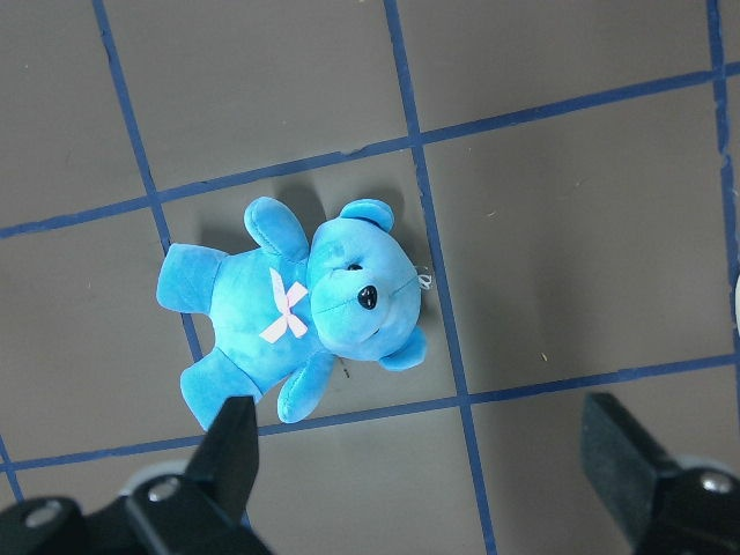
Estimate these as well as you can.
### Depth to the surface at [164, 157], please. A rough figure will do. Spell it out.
four hundred sixty-seven millimetres

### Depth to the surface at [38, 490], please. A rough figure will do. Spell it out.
five hundred thirty millimetres

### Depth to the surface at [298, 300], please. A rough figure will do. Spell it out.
four hundred fifteen millimetres

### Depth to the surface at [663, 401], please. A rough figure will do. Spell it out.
four hundred fifty-six millimetres

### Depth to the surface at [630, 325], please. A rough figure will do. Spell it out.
four hundred fifty millimetres

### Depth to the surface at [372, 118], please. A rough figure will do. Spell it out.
four hundred forty-four millimetres

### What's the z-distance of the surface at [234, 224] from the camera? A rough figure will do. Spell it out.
four hundred sixty-nine millimetres

